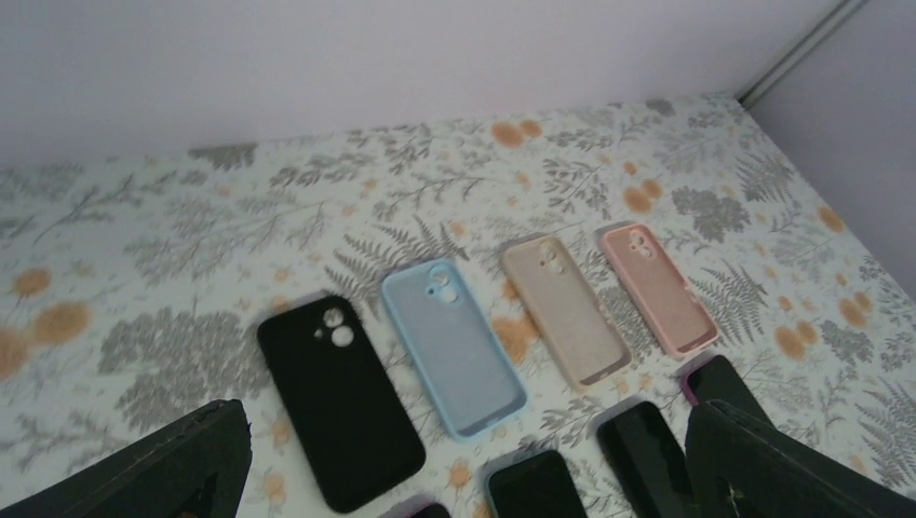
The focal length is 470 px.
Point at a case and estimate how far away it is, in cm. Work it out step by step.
Pixel: (469, 377)
Edges: (414, 266), (493, 425)
Size in the image = sqrt((493 - 414)^2 + (425 - 266)^2) = 178 px
Physical size ≈ 15.2 cm
Distance = focal length * physical size / size in the image = 470 * 15.2 / 178 = 40.1 cm
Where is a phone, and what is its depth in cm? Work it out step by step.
Pixel: (358, 436)
Edges: (292, 309), (383, 492)
Size in the image = sqrt((383 - 292)^2 + (492 - 309)^2) = 204 px
Physical size ≈ 15.1 cm
Distance = focal length * physical size / size in the image = 470 * 15.1 / 204 = 34.8 cm
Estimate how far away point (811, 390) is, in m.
0.513
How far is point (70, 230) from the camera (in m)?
0.350
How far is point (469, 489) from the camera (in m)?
0.348
